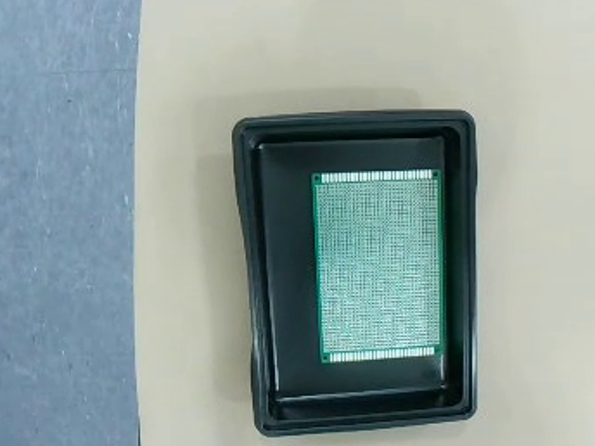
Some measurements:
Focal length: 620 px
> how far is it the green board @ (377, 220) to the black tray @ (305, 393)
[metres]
Approximately 0.120 metres.
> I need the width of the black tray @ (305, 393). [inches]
Approximately 5.2 inches.
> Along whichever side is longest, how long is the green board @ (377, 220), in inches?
Approximately 4.7 inches.
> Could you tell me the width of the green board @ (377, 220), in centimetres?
Approximately 8.0 centimetres.
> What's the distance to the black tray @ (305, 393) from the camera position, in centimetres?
Approximately 40.0 centimetres.
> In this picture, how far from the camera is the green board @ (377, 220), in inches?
Approximately 15.0 inches.
